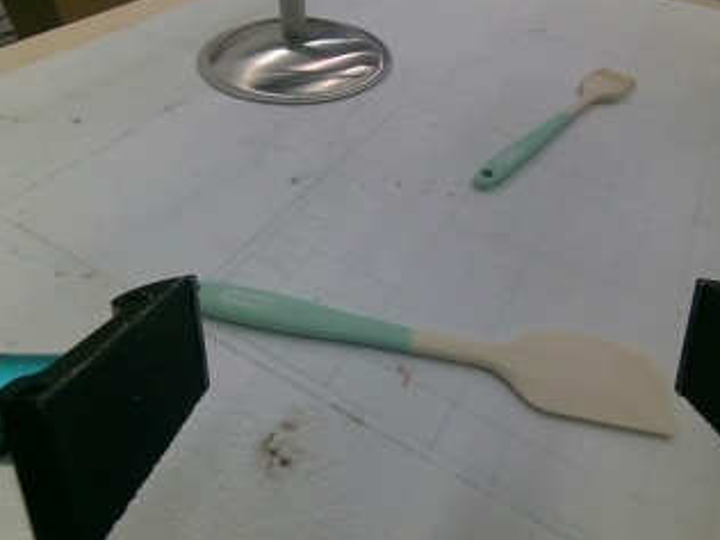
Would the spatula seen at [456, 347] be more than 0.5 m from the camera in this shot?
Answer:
no
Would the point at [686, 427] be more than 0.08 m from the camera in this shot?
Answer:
yes
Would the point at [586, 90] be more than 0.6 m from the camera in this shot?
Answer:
no
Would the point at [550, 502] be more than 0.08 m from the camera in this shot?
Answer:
yes
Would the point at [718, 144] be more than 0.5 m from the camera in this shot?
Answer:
no
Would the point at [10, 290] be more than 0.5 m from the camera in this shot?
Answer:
no
